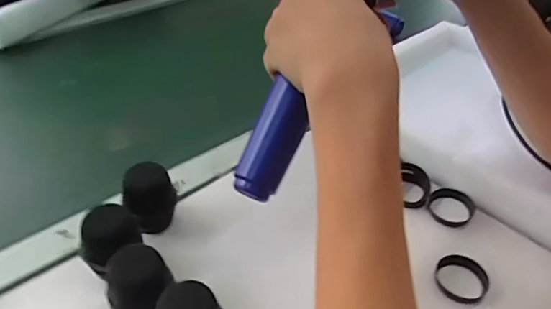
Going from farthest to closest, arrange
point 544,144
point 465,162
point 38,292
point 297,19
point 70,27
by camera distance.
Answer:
point 70,27, point 465,162, point 544,144, point 38,292, point 297,19

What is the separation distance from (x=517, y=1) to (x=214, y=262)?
34.1 centimetres

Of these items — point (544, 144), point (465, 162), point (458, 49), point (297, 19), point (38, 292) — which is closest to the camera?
point (297, 19)

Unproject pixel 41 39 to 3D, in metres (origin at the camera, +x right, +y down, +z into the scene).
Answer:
(-0.384, -0.188, 0.770)

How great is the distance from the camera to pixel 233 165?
0.517m

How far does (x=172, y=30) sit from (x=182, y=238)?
1.909 feet

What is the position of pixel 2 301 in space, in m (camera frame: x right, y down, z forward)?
(-0.213, 0.115, 0.366)

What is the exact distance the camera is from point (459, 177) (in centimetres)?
47.4

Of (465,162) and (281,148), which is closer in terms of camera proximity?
(281,148)

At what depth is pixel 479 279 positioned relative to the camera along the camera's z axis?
39.8 cm

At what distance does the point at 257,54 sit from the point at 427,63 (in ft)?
1.670

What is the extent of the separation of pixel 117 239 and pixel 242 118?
78.6 cm

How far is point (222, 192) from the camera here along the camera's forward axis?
0.464m

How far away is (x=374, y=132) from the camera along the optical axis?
0.247 meters

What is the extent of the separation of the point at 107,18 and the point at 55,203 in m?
0.351

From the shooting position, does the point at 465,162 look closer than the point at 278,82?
No

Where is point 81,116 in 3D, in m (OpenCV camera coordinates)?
(-0.355, -0.071, 0.860)

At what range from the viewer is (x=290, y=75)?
0.960 ft

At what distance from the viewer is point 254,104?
1.125 m

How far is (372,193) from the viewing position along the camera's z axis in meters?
0.245

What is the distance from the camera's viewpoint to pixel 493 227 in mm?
448

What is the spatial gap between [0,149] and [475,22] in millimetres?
727
